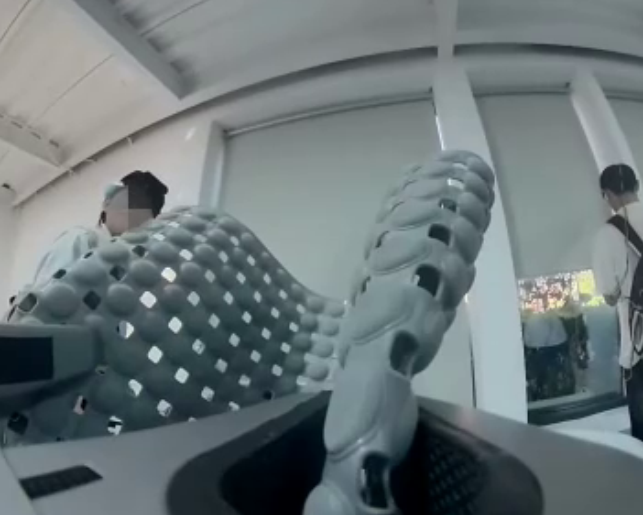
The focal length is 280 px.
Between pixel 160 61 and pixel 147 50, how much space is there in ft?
0.36

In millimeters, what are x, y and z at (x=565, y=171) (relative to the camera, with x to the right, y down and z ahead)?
(1367, -502, 1162)

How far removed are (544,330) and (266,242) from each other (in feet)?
5.41

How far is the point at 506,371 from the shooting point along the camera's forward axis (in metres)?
1.01

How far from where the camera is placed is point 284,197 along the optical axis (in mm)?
1634

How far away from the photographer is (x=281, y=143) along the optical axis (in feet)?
5.64

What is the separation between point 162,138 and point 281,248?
1294 millimetres

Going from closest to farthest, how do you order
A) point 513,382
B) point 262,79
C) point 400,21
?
1. point 513,382
2. point 400,21
3. point 262,79

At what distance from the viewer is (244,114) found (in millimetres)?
1727

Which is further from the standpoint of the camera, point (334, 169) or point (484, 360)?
point (334, 169)

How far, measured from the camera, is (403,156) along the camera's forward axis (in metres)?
1.47

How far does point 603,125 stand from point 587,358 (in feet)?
4.51

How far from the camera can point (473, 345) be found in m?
1.17

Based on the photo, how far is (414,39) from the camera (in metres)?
1.24

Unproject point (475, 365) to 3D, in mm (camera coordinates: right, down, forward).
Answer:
(718, 525, 1134)

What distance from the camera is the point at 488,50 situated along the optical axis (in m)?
1.24

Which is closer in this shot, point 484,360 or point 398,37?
point 484,360

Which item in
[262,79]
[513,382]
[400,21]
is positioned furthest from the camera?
[262,79]

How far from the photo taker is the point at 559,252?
1.13 m

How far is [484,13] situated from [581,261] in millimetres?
1539

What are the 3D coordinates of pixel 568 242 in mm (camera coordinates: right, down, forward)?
(1306, -78, 1115)

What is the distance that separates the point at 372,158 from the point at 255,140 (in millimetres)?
817
